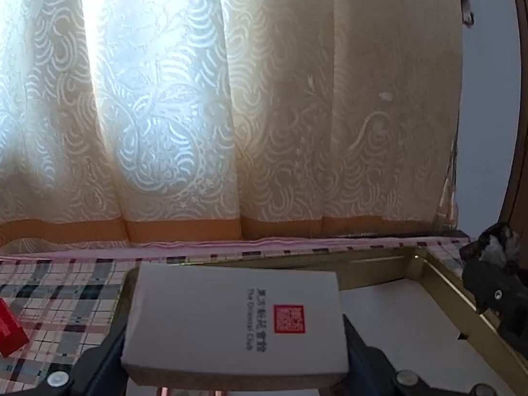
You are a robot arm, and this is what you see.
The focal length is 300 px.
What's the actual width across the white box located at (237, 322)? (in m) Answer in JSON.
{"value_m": 0.044}
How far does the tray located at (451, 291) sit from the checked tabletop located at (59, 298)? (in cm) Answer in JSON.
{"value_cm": 38.6}
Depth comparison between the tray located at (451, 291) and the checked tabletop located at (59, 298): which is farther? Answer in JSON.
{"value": "checked tabletop"}
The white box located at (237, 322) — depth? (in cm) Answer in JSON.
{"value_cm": 9.5}
